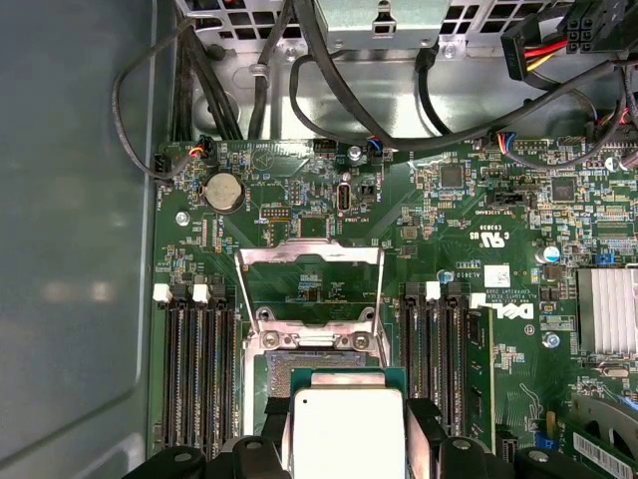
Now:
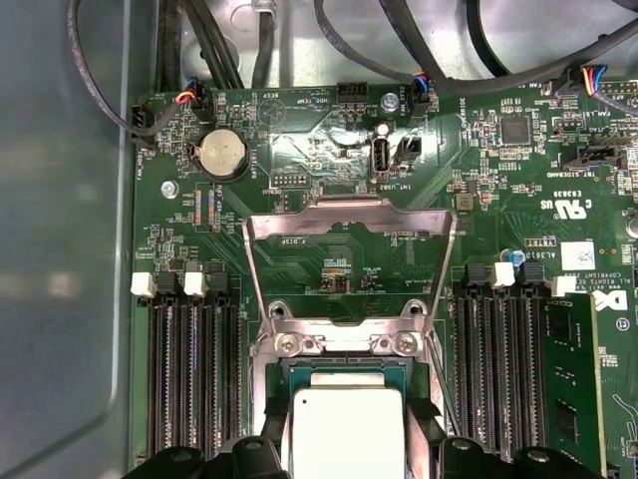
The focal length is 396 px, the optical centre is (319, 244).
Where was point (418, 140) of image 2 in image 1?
[373, 185]
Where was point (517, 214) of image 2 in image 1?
[451, 242]
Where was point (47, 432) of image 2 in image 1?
[95, 398]
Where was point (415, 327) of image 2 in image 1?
[366, 329]
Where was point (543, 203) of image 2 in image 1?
[472, 234]
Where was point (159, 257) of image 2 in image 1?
[174, 271]
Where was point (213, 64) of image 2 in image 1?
[218, 117]
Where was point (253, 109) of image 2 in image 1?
[248, 156]
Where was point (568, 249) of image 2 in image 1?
[490, 271]
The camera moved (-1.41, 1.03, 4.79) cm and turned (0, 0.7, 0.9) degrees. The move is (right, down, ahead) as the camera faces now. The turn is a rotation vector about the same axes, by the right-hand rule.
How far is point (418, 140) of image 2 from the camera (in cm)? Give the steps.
In image 1: (373, 185)
Lens distortion: small
With the camera's turn undone = (373, 185) rotated by (0, -0.7, -0.9) degrees = (367, 184)
Shift in x = 367 - 418 = -51 px
Pixels from centre = 367 - 319 = 48 px
Depth = (focal length × move right - pixels from centre × move ahead) / shift = (396 × (-1.41) - 48 × 4.79) / (-51) = (-558.36 - 229.92) / (-51) = -788.28 / (-51) = 15.5 cm
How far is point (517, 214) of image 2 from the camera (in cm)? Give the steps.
In image 1: (451, 242)
Lens distortion: small
With the camera's turn undone = (451, 242) rotated by (0, -0.7, -0.9) degrees = (446, 240)
Shift in x = 446 - 517 = -71 px
Pixels from centre = 446 - 319 = 127 px
Depth = (focal length × move right - pixels from centre × move ahead) / shift = (396 × (-1.41) - 127 × 4.79) / (-71) = (-558.36 - 608.33) / (-71) = -1166.69 / (-71) = 16.4 cm
